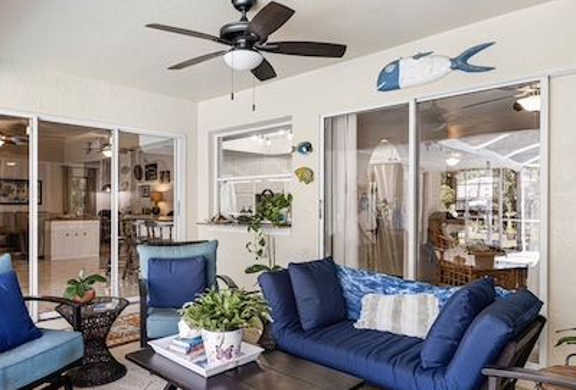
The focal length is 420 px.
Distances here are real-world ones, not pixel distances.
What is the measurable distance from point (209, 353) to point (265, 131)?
3570 millimetres

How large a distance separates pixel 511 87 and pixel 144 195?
4043 millimetres

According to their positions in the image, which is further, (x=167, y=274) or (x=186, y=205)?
(x=186, y=205)

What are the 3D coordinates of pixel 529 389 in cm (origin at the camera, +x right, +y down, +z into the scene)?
(168, 138, 316)

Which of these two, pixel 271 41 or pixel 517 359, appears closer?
pixel 517 359

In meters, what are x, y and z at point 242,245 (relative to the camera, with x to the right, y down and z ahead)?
(-0.58, 0.63, 5.22)

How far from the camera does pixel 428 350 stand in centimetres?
240

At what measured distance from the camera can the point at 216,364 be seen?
2.07 m

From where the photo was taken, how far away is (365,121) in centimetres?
431

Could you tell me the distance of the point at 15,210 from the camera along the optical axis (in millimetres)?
4027

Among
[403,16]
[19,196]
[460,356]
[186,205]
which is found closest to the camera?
[460,356]

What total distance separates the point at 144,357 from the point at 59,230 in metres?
2.99

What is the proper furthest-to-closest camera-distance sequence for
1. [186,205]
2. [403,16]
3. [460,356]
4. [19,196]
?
[186,205] > [19,196] > [403,16] > [460,356]

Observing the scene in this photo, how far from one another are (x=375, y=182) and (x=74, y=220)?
336 centimetres

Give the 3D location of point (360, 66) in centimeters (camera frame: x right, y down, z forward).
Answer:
(67, -122, 417)

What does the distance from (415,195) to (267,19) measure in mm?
2226

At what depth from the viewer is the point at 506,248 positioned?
352cm

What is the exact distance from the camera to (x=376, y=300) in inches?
123

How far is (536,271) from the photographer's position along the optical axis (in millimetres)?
3308

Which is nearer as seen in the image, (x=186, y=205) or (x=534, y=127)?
(x=534, y=127)

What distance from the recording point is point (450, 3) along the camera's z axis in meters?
3.12

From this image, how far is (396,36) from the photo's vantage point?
367 cm

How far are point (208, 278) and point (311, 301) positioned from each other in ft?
3.91
